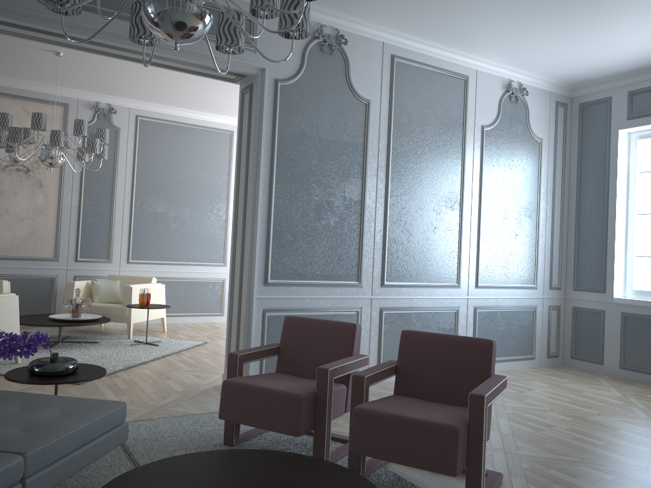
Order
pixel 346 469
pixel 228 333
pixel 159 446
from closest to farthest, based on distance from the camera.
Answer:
pixel 346 469, pixel 159 446, pixel 228 333

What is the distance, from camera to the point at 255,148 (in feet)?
12.7

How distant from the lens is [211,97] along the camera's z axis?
260 inches

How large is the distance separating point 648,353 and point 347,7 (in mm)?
3820

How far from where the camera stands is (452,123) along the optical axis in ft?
15.8

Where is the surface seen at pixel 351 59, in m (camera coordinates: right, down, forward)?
(0.20, -1.32, 4.26)

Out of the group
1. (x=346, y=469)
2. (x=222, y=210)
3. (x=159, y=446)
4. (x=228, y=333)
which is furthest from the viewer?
(x=222, y=210)

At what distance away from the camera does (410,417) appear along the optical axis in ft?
7.20

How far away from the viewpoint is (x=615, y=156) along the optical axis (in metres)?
5.22

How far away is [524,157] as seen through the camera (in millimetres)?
5270

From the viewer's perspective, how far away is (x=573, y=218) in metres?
5.55

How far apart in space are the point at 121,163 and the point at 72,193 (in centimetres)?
67

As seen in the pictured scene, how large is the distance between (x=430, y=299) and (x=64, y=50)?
13.2ft

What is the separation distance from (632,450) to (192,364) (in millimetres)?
3241

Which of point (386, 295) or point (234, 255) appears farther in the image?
point (386, 295)

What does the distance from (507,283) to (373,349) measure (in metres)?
1.57

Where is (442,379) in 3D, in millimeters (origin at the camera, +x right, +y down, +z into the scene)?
(542, 670, 2607)

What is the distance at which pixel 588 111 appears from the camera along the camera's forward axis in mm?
5484

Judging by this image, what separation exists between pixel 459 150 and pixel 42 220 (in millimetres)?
4697

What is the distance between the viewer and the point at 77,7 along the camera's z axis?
1.96 meters

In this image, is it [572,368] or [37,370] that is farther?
[572,368]

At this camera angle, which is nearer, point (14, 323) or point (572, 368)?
point (14, 323)

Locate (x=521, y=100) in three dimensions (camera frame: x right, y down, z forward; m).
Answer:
(1.83, -1.25, 5.26)
